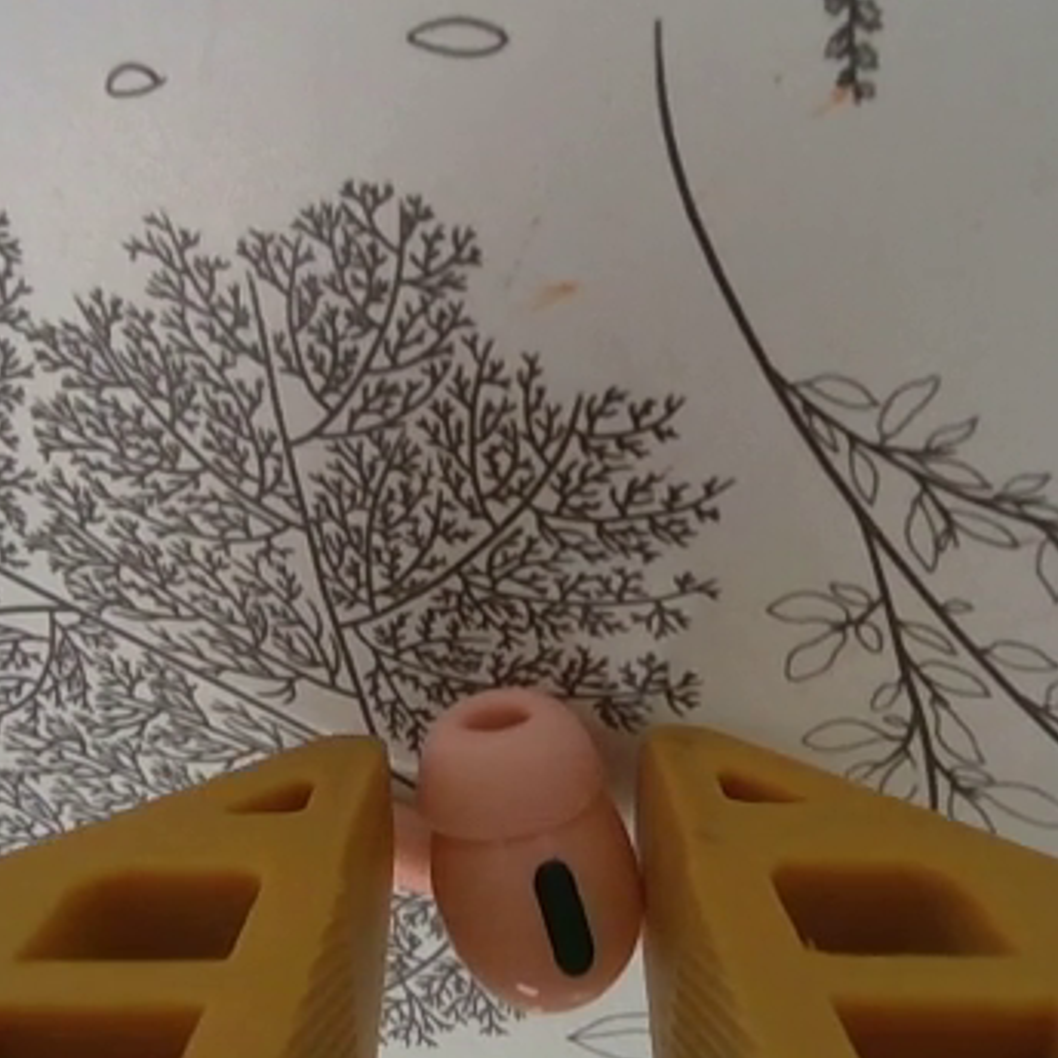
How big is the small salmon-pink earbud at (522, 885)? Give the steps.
Real span ≈ 2.2 cm
Endpoints: (457, 706), (567, 1006)
Span in pixels = √((567 - 457)² + (1006 - 706)²) = 320 px
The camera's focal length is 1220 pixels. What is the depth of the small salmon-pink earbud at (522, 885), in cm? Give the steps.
Distance from the camera = focal length · real span / span in pixels = 1220 · 2.2 / 320 = 8.4 cm
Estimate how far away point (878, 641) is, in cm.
8.3
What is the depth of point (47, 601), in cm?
10.0
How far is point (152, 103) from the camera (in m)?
0.076
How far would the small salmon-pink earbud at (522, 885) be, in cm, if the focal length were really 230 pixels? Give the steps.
Distance from the camera = focal length · real span / span in pixels = 230 · 2.2 / 320 = 1.6 cm
